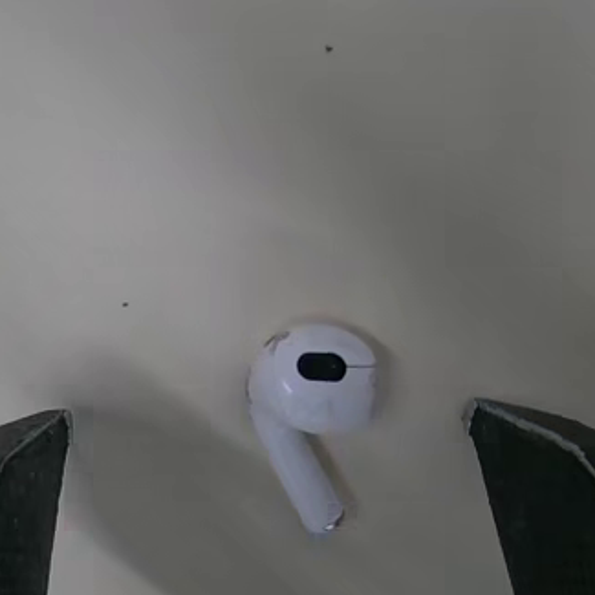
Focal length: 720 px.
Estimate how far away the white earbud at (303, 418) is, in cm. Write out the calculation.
Physical span ≈ 2.5 cm
Opposite edges: (283, 486), (332, 323)
Apparent span = sqrt((332 - 283)^2 + (486 - 323)^2) = 170 px
Depth = focal length * physical span / apparent span = 720 * 2.5 / 170 = 10.6 cm
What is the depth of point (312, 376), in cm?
9.7
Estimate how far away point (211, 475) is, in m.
0.107
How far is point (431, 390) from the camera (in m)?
0.101
